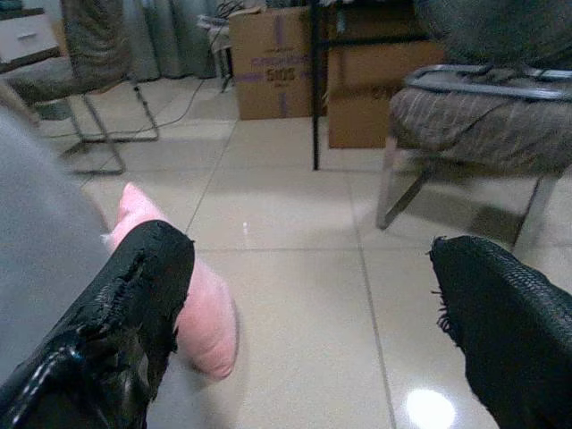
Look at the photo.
1. Please tell me the depth of the pink pillow at pixel column 210, row 313 as seen from the camera.
(A) 47.0 centimetres
(B) 71.1 centimetres
B
2. How far off is pixel column 450, row 264 from whoever took this picture?
(A) 2.3 centimetres
(B) 4.6 centimetres
(C) 9.3 centimetres
C
3. Q: distance between pixel column 77, row 60 and the pink pillow at pixel column 210, row 313?
(A) 232.5 centimetres
(B) 1053.8 centimetres
(C) 495.0 centimetres
(D) 109.2 centimetres
D
4. Depth reading at pixel column 329, row 281?
(A) 50.1 centimetres
(B) 168.1 centimetres
(C) 91.8 centimetres
C
5. distance camera pixel column 113, row 315
(A) 6.1 centimetres
(B) 28.9 centimetres
(C) 63.1 centimetres
(D) 13.3 centimetres
A
6. For this image, determine the depth of pixel column 411, row 368.
(A) 71.9 centimetres
(B) 46.8 centimetres
A
